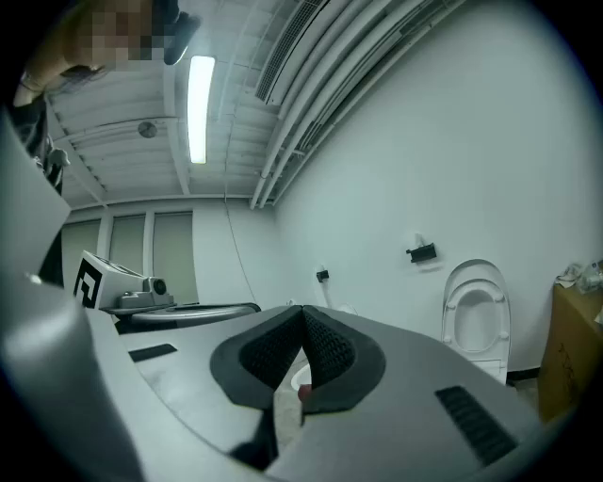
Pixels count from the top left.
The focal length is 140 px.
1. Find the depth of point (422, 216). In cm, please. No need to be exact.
The depth is 79 cm.
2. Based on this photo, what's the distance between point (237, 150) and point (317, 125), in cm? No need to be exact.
Close to 114 cm.
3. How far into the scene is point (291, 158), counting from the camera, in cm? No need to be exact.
215 cm, roughly.
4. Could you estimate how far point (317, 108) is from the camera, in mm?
The camera is 1057 mm from point (317, 108).
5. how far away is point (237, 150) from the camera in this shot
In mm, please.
I'd estimate 1730 mm.
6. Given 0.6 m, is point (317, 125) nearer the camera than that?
no
